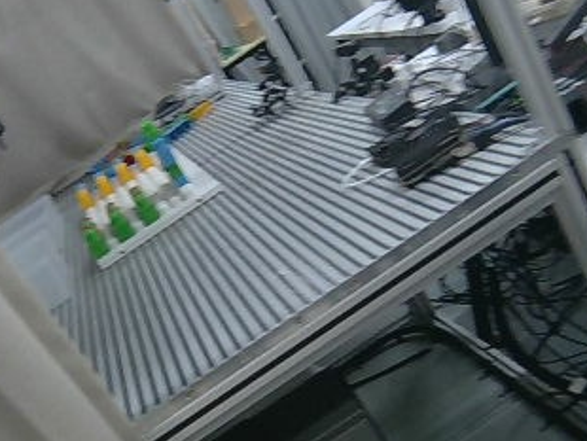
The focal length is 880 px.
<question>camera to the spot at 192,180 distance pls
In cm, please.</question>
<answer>Its depth is about 175 centimeters.</answer>
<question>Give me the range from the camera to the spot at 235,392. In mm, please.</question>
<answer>Close to 1014 millimeters.</answer>
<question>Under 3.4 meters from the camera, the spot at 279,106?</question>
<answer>yes</answer>
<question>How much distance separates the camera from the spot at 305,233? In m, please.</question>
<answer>The camera is 1.25 meters from the spot at 305,233.</answer>
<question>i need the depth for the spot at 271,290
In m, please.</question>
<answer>About 1.14 meters.</answer>
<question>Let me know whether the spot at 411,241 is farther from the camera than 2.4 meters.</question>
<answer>no</answer>
